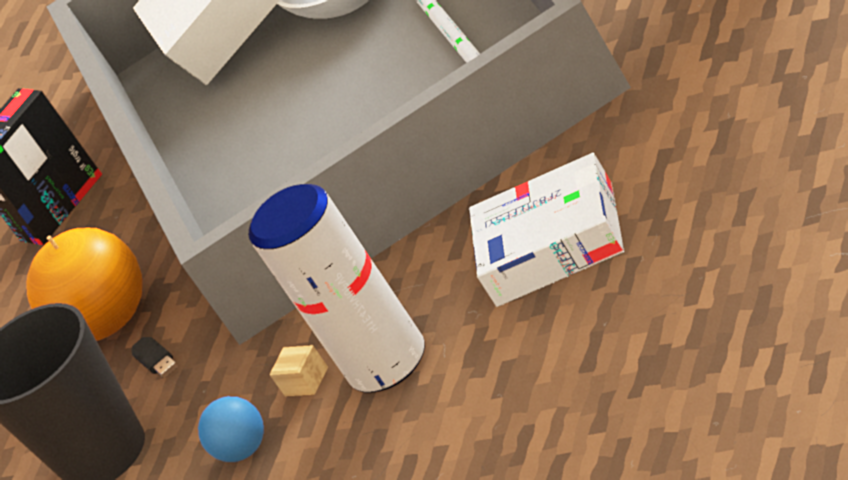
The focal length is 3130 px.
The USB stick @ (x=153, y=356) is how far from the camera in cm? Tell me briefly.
Approximately 203 cm.

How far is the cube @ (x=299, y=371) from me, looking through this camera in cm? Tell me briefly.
192 cm from the camera.

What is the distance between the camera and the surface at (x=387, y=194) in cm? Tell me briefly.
Its depth is about 199 cm.

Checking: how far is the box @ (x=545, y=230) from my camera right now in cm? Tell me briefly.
Approximately 189 cm.

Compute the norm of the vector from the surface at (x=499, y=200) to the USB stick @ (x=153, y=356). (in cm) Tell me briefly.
It comes to 26 cm.

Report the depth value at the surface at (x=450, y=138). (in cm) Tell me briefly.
198 cm.

